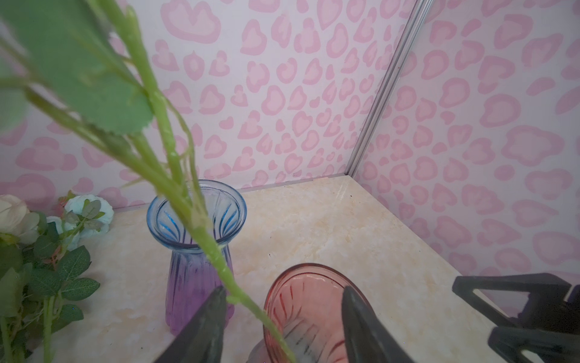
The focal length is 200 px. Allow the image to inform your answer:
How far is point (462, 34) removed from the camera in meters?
0.52

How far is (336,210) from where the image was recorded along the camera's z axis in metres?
0.63

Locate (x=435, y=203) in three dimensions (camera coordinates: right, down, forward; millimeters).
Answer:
(463, 63, 617)

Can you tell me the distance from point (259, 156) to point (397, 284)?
46.7cm

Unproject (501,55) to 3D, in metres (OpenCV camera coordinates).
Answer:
(0.499, -0.270, 0.464)

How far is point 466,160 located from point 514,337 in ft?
1.80

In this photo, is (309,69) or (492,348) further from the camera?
(309,69)

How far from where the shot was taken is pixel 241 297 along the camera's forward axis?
0.431ft

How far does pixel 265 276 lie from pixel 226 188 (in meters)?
0.24

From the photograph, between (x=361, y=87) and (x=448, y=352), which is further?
(x=361, y=87)

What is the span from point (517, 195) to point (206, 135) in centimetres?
74.8

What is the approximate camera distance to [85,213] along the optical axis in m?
0.38

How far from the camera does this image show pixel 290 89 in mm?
542

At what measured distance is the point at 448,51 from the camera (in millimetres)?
542

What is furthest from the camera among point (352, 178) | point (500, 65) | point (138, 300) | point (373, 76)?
point (352, 178)

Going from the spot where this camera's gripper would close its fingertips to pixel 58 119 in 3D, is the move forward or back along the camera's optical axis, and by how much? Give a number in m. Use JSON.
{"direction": "back", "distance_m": 0.045}

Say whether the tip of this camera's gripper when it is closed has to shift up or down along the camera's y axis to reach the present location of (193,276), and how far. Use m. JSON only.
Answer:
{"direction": "down", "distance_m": 0.055}

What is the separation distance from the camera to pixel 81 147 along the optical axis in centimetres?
39.3

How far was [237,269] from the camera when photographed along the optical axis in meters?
0.41

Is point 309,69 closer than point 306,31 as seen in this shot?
No

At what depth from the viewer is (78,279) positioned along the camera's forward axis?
31.1cm

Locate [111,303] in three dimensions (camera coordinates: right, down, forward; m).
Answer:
(-0.275, 0.184, 0.323)

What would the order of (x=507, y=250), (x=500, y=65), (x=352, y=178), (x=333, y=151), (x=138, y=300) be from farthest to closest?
(x=352, y=178) > (x=333, y=151) > (x=507, y=250) > (x=500, y=65) > (x=138, y=300)

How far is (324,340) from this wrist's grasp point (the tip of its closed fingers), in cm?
15.4

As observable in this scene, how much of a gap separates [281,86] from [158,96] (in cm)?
50.6

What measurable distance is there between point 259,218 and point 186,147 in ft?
0.80

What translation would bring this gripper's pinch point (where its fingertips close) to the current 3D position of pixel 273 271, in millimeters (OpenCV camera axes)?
(-22, 127, 332)
